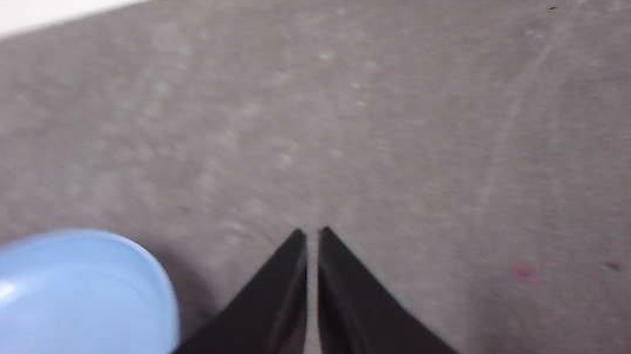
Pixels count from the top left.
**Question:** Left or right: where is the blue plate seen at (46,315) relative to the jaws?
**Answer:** Left.

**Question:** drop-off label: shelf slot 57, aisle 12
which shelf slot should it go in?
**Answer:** it should go in shelf slot 57.

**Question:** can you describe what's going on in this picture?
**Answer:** a mostly empty grey surface with some faint pale marks and a tiny pinkish-red spot fills the view. a smooth light blue round dish is partly visible at the lower left, and the dark tips of a gripper poke in at the bottom. the picture is a bit blurry.

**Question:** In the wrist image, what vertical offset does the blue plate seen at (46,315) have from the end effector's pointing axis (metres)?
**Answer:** Down: 0.135 metres.

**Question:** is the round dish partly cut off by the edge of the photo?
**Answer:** yes, only part of it is in view.

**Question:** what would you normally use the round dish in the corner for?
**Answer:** holding or serving food

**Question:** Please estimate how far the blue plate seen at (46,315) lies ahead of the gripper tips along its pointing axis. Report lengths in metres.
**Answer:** 0.131 metres.

